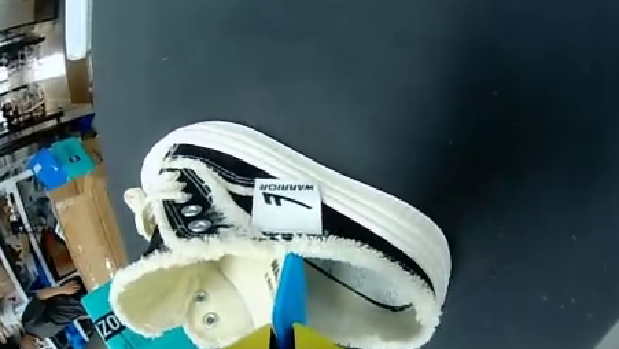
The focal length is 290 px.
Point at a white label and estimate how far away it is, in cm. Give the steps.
Pixel: (284, 204)
Edge pixels: (253, 205), (320, 207)
Size in the image = √((320 − 253)² + (207 − 205)²) = 67 px
True size ≈ 3.4 cm
Depth = focal length × true size ÷ size in the image = 290 × 3.4 ÷ 67 = 14.7 cm
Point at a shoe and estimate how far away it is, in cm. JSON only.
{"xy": [202, 279], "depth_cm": 18.3}
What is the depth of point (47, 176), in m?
1.014
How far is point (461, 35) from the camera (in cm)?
9.8
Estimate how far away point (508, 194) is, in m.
0.113
